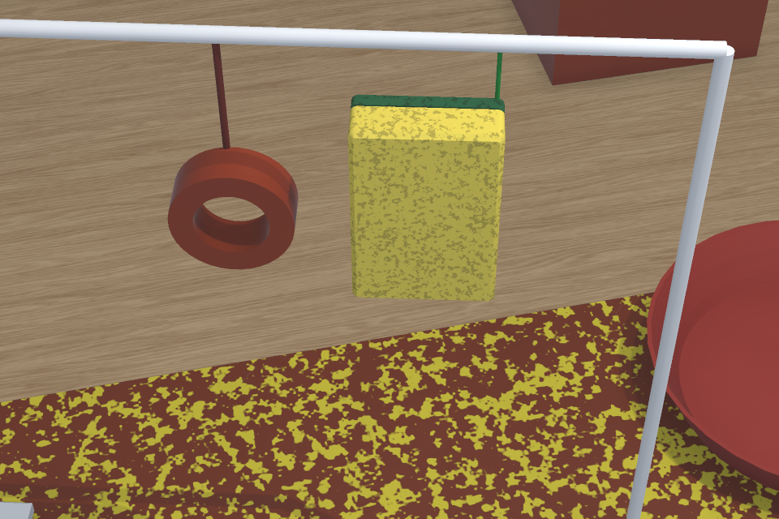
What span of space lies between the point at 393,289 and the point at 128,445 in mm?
411

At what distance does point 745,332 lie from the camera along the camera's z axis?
3.438 ft

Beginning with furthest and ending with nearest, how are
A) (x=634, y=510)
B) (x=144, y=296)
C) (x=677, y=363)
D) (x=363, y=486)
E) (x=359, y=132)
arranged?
(x=144, y=296)
(x=677, y=363)
(x=363, y=486)
(x=634, y=510)
(x=359, y=132)

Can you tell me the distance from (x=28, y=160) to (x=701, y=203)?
1.994 metres

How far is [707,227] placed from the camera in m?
2.351

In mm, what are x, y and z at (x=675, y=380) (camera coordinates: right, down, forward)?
(194, 82, 1005)

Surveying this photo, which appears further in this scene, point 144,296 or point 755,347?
point 144,296

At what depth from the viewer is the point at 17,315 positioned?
7.287 feet

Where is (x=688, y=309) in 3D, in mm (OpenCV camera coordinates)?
(211, 35, 1048)

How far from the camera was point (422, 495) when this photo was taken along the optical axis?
957 mm

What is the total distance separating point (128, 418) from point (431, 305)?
125.6cm

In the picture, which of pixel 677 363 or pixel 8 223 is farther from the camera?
pixel 8 223

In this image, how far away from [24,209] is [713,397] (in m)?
1.605

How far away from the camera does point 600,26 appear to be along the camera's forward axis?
2528 mm

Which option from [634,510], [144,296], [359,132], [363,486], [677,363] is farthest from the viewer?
[144,296]

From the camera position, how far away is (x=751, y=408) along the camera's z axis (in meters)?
1.000

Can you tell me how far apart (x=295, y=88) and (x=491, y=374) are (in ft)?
5.357

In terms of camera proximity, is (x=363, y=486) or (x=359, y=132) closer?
(x=359, y=132)

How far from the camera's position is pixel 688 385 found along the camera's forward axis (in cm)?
101.4

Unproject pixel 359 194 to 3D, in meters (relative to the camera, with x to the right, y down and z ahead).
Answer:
(-0.012, -0.026, 0.593)

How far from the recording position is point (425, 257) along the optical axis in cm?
61.7

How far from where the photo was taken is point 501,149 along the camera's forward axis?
0.574 metres

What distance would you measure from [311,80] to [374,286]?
6.612 feet
